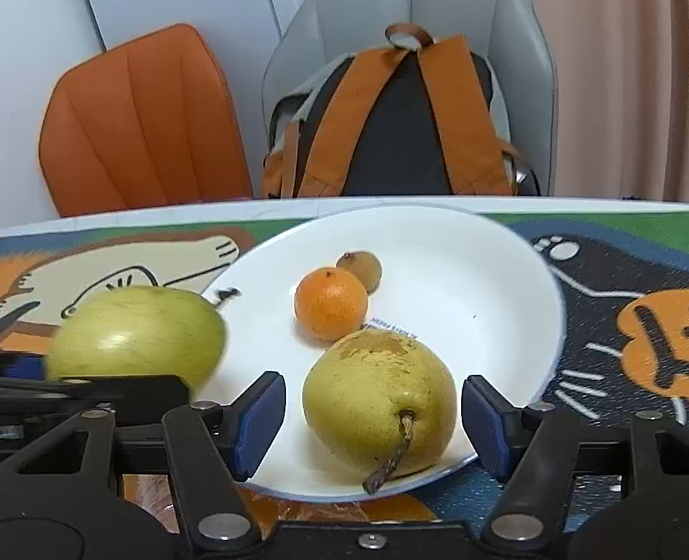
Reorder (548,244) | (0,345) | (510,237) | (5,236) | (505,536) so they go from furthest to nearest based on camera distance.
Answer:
(5,236), (0,345), (548,244), (510,237), (505,536)

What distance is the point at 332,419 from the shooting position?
152mm

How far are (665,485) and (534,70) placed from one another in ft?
2.038

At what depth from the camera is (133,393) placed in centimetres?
15.9

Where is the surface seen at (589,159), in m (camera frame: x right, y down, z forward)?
(0.734, -0.361, 1.342)

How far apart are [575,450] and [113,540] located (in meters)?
0.074

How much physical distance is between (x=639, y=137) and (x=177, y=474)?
1.567m

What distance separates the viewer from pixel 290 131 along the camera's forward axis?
2.214ft

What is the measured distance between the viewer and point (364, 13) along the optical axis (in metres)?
0.715

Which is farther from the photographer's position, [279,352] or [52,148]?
[52,148]

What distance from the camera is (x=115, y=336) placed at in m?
0.177

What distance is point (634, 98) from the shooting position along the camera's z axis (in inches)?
47.10

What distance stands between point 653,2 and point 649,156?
1.571ft

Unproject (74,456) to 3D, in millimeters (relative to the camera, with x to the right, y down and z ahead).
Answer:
(-51, 34, 80)

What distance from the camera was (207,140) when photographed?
98.5 centimetres

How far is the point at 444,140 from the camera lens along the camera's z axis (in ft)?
1.901

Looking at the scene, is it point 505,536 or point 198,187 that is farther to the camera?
point 198,187

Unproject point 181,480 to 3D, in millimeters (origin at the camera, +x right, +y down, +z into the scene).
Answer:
(-25, 31, 69)

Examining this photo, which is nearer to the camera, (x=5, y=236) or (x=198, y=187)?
(x=5, y=236)

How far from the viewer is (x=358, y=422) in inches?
5.77

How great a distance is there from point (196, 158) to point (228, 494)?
1.042 meters

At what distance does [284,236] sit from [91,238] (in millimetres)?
311

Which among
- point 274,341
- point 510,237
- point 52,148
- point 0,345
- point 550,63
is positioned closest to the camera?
point 510,237
